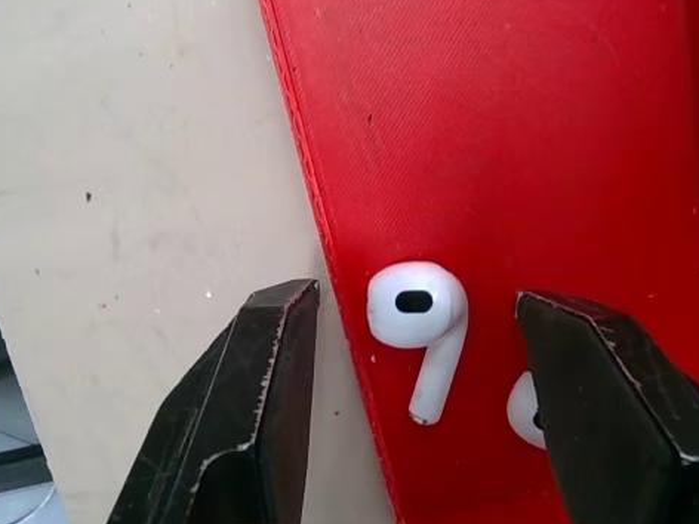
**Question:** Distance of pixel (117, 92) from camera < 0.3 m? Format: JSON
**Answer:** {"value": true}

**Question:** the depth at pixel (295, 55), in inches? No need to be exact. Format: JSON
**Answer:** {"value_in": 4}

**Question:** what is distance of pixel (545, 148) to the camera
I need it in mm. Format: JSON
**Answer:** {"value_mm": 105}

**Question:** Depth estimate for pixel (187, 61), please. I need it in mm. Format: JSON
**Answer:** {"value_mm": 112}

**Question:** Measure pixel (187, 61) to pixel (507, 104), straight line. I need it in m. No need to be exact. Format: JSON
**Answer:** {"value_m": 0.06}

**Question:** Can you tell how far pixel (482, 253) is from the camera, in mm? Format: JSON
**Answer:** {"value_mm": 108}

